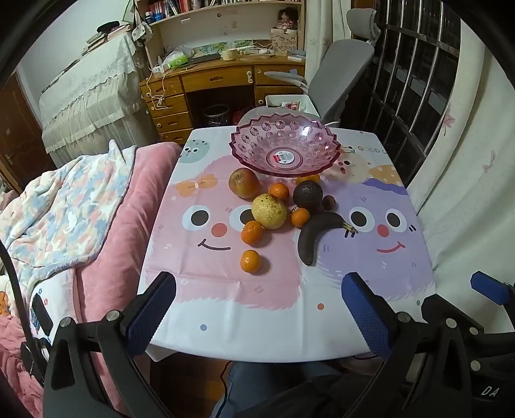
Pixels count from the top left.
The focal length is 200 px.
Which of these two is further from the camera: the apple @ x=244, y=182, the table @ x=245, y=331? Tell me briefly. Farther: the apple
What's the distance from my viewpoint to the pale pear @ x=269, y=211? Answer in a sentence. The pale pear @ x=269, y=211 sits about 36.4 centimetres away.
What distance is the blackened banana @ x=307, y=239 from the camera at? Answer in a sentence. That's 36.6 centimetres.
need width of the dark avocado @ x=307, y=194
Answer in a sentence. It measures about 5.8 centimetres.
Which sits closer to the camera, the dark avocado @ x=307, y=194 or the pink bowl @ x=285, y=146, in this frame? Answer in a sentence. The dark avocado is in front.
